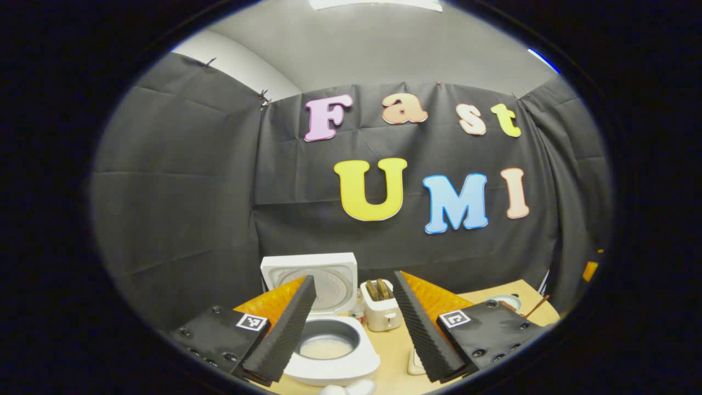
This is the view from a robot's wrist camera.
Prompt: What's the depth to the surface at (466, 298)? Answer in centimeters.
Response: 60.8 centimeters

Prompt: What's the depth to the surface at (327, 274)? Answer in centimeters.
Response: 43.1 centimeters

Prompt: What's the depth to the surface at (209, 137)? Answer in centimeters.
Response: 62.9 centimeters

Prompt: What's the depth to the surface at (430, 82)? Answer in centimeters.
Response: 79.7 centimeters

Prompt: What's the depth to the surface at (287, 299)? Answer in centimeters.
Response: 10.0 centimeters

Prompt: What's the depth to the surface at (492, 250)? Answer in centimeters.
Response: 71.6 centimeters

